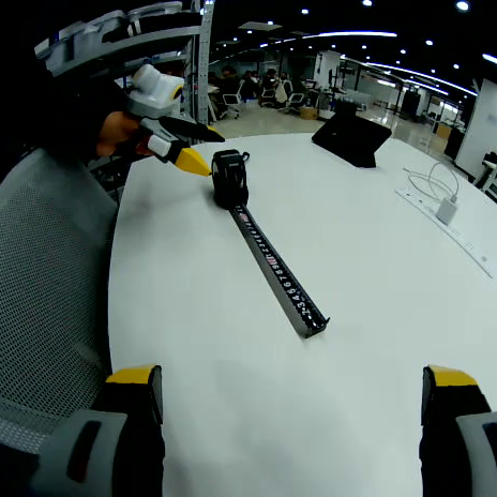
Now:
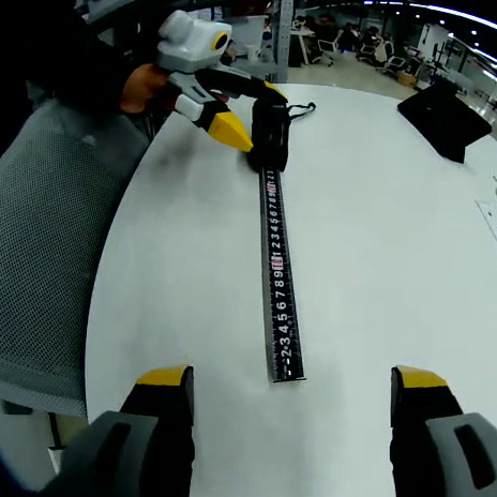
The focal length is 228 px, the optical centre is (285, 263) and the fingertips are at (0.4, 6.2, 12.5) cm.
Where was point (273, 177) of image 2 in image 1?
[242, 209]
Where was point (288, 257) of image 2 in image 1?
[278, 255]
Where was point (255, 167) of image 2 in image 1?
[223, 206]
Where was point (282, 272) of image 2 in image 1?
[277, 264]
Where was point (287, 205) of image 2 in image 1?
[259, 226]
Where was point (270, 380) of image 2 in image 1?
[300, 341]
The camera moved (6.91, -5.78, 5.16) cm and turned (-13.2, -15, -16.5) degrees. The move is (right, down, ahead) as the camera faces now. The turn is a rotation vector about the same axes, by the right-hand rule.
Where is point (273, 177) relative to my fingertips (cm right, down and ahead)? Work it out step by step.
Match in image 1: (242, 209)
Lens distortion: small
Corrected for the turn = (242, 209) rotated by (13.2, 15, 16.5) degrees = (327, 148)
Parallax in x = 327 − 273 = 54 px
Pixels from centre = 327 − 285 = 42 px
Depth = (focal length × move right − pixels from centre × move ahead) / parallax = (228 × 6.91 − 42 × 5.16) / 54 = (1575.48 − 216.72) / 54 = 1358.76 / 54 = 25.2 cm
Right of the camera ≈ -1.4 cm
Down from the camera ≈ -10.1 cm
From the fingertips = (right, down, depth) − fingertips = (-1.4, -10.1, 25.2) − (0.4, 6.2, 12.5) = (-1.8, -16.3, 12.7) cm
Between the fingers? no
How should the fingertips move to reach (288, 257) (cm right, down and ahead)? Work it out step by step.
Match in image 1: (278, 255)
Lens distortion: small
Corrected for the turn = (278, 255) rotated by (13.2, 15, 16.5) degrees = (350, 208)
Parallax in x = 350 − 288 = 62 px
Pixels from centre = 350 − 285 = 65 px
Depth = (focal length × move right − pixels from centre × move ahead) / parallax = (228 × 6.91 − 65 × 5.16) / 62 = (1575.48 − 335.4) / 62 = 1240.08 / 62 = 20.0 cm
Right of the camera = (x − centre x) × depth / focal length = (288 − 285) × 20.0 / 228 = 0.3 cm
Down from the camera = (y − centre y) × depth / focal length = (257 − 263) × 20.0 / 228 = -0.5 cm
From the fingertips = (right, down, depth) − fingertips = (0.3, -0.5, 20.0) − (0.4, 6.2, 12.5) = (-0.1, -6.7, 7.5) cm
Between the fingers? no
